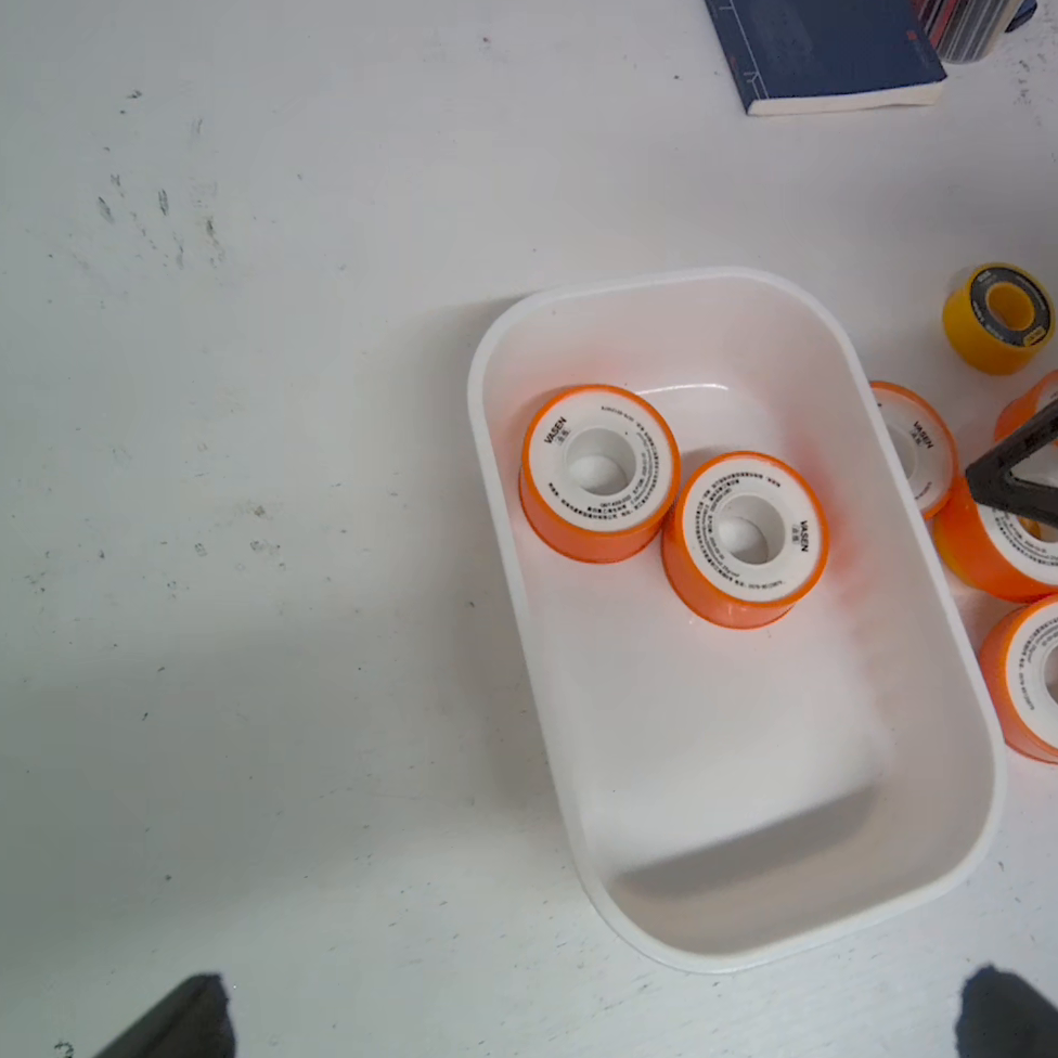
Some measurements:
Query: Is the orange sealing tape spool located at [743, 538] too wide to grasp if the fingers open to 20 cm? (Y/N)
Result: N
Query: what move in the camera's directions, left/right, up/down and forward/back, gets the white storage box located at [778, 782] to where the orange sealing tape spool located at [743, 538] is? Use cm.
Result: left by 1.0 / up by 10.0 / forward by 3.2
